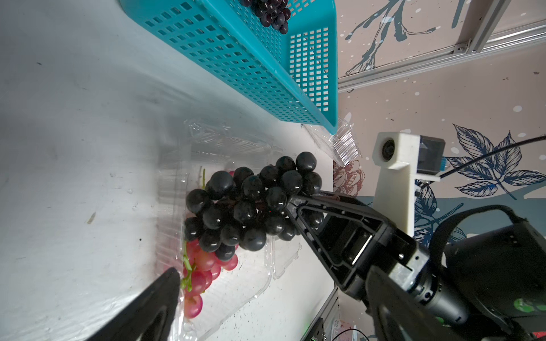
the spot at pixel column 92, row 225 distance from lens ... 14.2 cm
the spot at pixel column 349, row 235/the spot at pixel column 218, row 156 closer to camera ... The spot at pixel column 349, row 235
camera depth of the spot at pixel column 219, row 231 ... 16.4 cm
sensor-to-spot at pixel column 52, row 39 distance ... 12.8 cm
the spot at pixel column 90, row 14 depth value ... 14.5 cm
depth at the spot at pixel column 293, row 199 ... 16.1 cm
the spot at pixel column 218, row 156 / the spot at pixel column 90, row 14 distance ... 15.6 cm
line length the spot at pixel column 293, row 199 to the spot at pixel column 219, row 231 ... 6.8 cm
